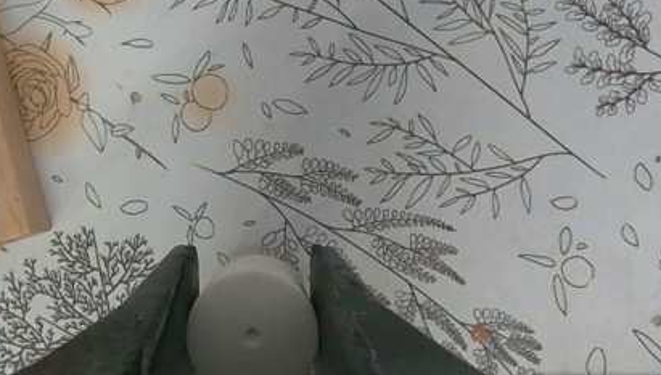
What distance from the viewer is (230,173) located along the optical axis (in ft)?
0.607

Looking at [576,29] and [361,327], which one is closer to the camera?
[361,327]

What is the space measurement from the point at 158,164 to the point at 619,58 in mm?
124

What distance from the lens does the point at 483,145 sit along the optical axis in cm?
18.6

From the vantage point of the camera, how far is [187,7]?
7.34 inches

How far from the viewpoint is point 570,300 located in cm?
18.5

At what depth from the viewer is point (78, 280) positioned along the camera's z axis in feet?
0.604

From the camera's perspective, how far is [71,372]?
7.9 cm

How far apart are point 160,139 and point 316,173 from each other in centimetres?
4.3

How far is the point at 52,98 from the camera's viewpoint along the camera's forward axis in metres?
0.186

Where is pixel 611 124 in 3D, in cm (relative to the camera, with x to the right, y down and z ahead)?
(7.1, -1.6, 18.6)

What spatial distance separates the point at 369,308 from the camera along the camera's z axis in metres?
0.107

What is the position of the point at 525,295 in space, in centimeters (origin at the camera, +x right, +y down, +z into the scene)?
(4.9, 2.8, 18.5)

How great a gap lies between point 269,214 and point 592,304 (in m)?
0.086

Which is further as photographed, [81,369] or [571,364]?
[571,364]

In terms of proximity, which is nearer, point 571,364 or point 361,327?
point 361,327

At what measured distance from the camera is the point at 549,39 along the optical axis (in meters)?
0.187

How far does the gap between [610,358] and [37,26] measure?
17.6cm

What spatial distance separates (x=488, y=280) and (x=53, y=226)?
0.384 ft

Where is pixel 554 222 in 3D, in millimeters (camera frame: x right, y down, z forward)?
(57, 9, 185)

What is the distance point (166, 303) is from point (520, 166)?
0.111 metres
